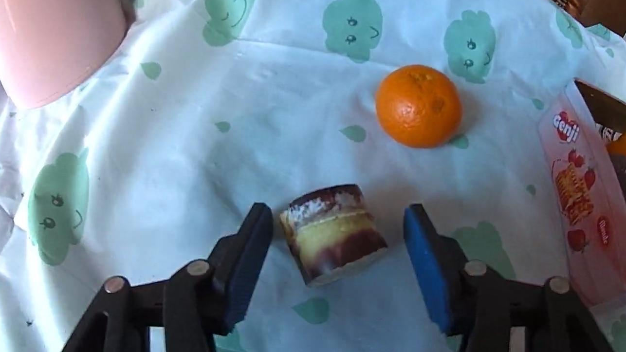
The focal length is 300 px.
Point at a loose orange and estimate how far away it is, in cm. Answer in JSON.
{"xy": [419, 106], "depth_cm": 13.9}
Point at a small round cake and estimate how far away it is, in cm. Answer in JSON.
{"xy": [334, 233], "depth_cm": 9.4}
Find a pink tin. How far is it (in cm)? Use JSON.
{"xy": [569, 192], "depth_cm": 13.8}
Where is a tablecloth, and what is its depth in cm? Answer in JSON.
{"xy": [175, 115], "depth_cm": 15.0}
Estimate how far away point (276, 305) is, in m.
0.10
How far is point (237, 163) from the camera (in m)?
0.14
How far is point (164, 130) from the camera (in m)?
0.14
